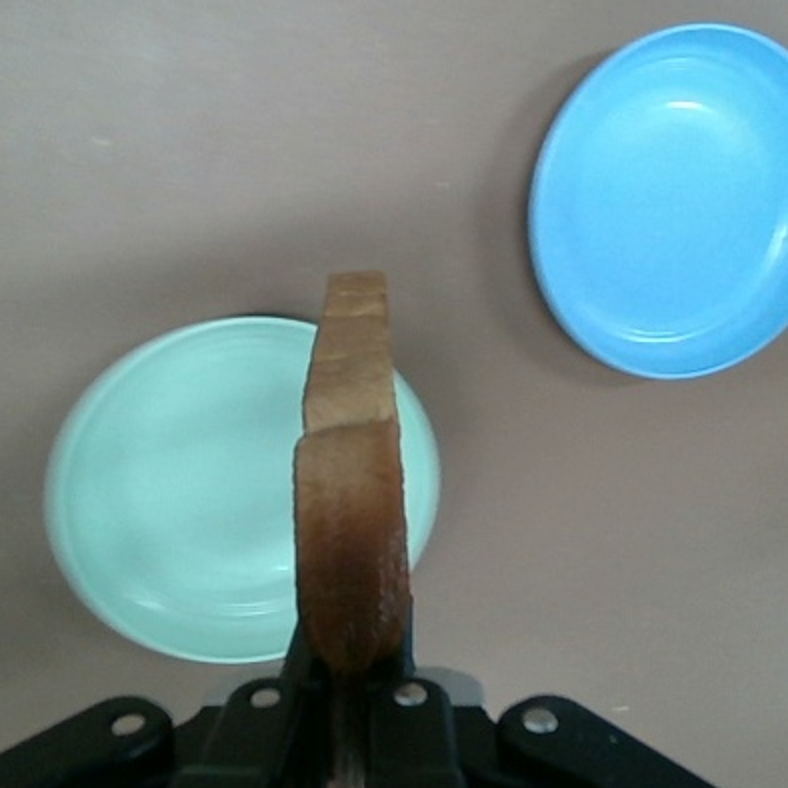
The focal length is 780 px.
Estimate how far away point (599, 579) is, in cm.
51.2
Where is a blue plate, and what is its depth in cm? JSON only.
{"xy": [689, 189], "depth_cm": 45.0}
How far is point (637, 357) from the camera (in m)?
0.454
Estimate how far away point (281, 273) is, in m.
0.414
